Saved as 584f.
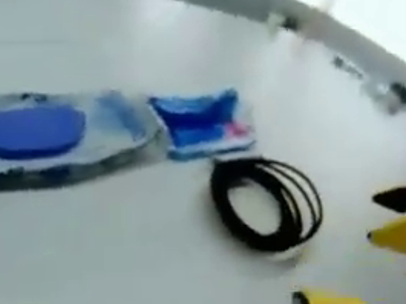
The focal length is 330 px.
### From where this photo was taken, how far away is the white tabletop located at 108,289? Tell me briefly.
Looks like 18.3 centimetres.

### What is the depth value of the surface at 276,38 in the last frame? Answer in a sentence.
The surface at 276,38 in the last frame sits about 119.0 centimetres away.

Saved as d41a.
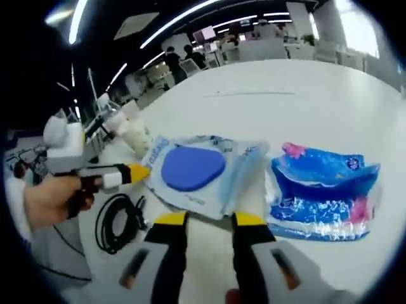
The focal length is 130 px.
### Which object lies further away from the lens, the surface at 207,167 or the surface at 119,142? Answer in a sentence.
It's the surface at 119,142.

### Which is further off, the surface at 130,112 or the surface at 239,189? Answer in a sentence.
I'd go with the surface at 130,112.

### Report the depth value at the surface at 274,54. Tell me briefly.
Depth: 78.8 centimetres.

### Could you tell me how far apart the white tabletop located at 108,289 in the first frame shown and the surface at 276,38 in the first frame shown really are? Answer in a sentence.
It's about 118.6 centimetres.

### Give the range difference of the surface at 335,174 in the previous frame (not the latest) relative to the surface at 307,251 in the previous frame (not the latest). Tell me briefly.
Around 14.5 centimetres deeper.

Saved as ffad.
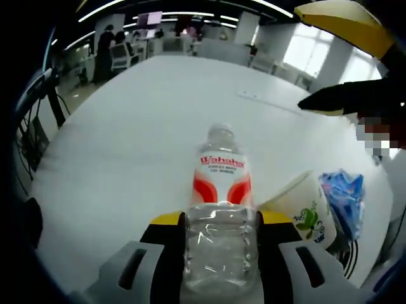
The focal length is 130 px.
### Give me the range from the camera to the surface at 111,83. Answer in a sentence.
Its depth is about 30.3 centimetres.

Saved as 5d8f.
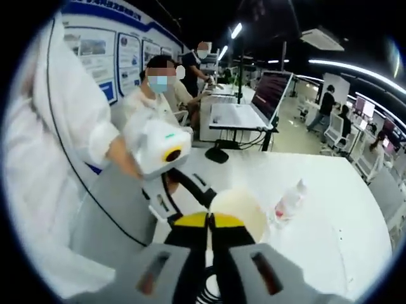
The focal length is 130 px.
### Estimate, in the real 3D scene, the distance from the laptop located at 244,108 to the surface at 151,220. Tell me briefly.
~69.1 centimetres

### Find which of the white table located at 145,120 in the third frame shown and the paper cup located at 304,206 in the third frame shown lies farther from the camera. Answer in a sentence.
The white table is further.

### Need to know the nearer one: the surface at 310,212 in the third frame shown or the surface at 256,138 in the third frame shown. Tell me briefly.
Closer: the surface at 310,212 in the third frame shown

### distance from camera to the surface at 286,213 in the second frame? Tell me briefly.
Roughly 10.2 centimetres from the viewpoint.

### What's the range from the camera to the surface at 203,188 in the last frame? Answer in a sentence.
That's 19.6 centimetres.

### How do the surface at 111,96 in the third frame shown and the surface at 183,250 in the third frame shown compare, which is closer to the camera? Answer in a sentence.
That's the surface at 183,250 in the third frame shown.

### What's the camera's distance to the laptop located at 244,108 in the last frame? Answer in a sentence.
It's roughly 69.9 centimetres from the lens.

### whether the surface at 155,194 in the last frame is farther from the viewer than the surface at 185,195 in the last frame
no

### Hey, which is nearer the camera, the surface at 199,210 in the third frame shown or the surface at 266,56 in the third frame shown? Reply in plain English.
Looks like the surface at 199,210 in the third frame shown.

